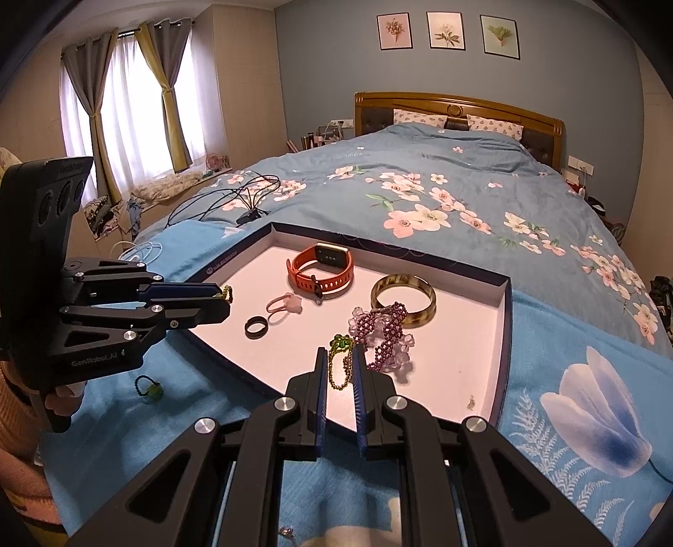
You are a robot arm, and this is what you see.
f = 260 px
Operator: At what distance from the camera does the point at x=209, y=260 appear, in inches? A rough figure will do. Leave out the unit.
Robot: 13
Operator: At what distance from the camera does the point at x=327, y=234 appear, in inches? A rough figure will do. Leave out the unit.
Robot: 12
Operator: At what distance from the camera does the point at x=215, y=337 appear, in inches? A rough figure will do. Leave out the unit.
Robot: 9
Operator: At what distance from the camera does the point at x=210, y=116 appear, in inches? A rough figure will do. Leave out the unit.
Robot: 73
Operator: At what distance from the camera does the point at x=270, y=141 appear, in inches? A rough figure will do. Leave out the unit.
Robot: 95
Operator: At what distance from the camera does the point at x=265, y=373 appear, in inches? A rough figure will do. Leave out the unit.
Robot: 7
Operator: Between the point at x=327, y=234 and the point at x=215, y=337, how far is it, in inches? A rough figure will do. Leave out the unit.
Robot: 7
